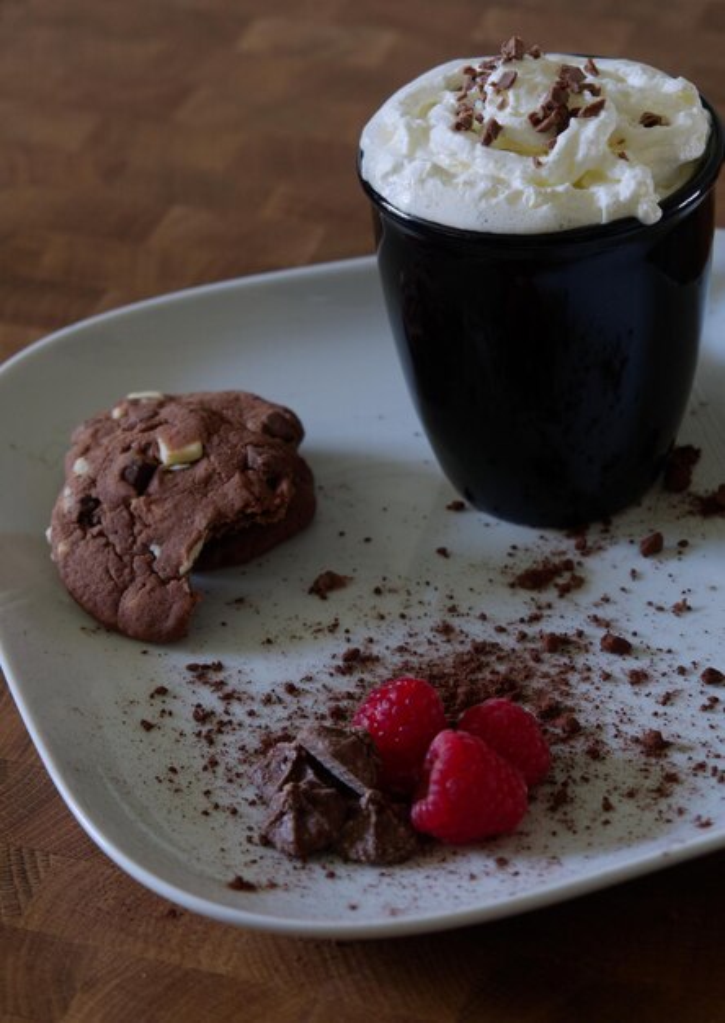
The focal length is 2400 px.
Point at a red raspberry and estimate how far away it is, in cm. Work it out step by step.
Pixel: (402, 728)
Opposite edges: (397, 791), (405, 679)
Size in the image = sqrt((405 - 397)^2 + (791 - 679)^2) = 112 px
Actual size ≈ 2.1 cm
Depth = focal length * actual size / size in the image = 2400 * 2.1 / 112 = 45.0 cm
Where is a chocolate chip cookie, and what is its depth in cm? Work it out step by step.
Pixel: (173, 502)
Opposite edges: (66, 584), (294, 414)
Size in the image = sqrt((294 - 66)^2 + (584 - 414)^2) = 284 px
Actual size ≈ 5.9 cm
Depth = focal length * actual size / size in the image = 2400 * 5.9 / 284 = 49.9 cm
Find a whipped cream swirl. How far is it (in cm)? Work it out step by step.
Pixel: (534, 142)
Opposite edges: (361, 152), (707, 133)
Size in the image = sqrt((707 - 361)^2 + (152 - 133)^2) = 347 px
Actual size ≈ 6.7 cm
Depth = focal length * actual size / size in the image = 2400 * 6.7 / 347 = 46.3 cm
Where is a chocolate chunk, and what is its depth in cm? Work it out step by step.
Pixel: (304, 817)
Opposite edges: (263, 839), (343, 796)
Size in the image = sqrt((343 - 263)^2 + (839 - 796)^2) = 91 px
Actual size ≈ 1.6 cm
Depth = focal length * actual size / size in the image = 2400 * 1.6 / 91 = 42.2 cm
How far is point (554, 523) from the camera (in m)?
0.515
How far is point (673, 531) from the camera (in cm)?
50.7
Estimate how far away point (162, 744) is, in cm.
46.2
